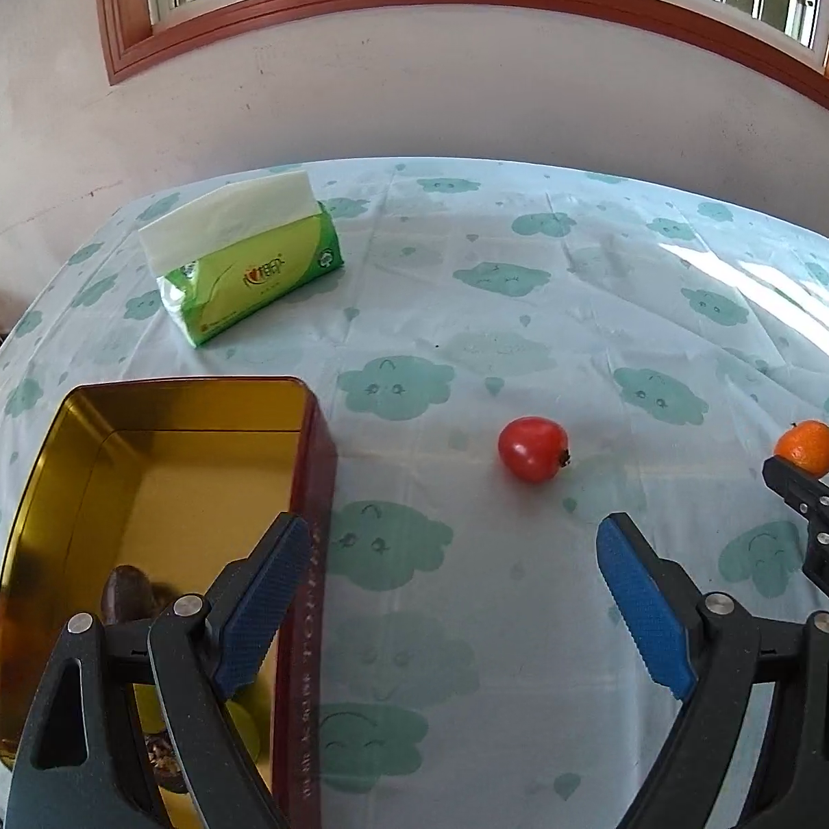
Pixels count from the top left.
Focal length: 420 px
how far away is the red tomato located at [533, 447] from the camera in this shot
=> 0.193 m
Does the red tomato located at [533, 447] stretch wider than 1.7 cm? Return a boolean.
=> true
